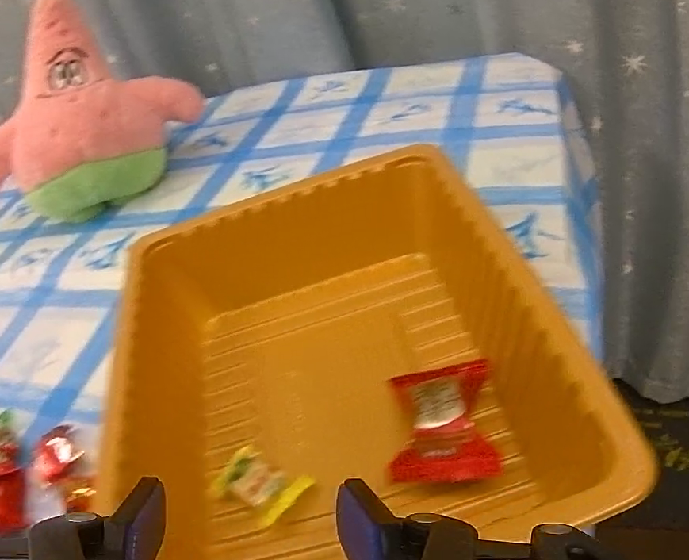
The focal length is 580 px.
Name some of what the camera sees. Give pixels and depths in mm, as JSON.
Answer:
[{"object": "red packet", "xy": [443, 424], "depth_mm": 255}, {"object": "yellow candy", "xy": [261, 485], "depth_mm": 275}, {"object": "orange tray", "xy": [530, 343], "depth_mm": 254}]

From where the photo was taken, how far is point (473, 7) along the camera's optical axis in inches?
27.85

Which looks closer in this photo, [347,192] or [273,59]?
[347,192]

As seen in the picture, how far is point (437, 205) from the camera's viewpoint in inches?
14.32

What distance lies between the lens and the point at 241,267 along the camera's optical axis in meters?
0.393

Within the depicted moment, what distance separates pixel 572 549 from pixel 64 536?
8.0 cm

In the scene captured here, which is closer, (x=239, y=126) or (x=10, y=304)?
(x=10, y=304)

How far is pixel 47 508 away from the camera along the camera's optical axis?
30.7 cm

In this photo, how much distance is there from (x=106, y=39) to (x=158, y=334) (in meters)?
0.699

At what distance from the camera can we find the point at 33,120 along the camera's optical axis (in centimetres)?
51.9

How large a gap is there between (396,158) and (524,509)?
0.231 m

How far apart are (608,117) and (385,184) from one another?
525 millimetres

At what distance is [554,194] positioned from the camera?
0.424 meters

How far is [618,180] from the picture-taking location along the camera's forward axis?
82.7 cm

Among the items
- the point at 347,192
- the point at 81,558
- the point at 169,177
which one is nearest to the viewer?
the point at 81,558

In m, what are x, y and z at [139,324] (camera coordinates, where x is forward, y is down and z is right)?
(0.323, 0.024, -0.116)

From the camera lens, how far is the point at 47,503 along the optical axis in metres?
0.310

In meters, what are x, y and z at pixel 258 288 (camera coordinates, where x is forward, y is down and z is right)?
(0.400, 0.005, -0.058)
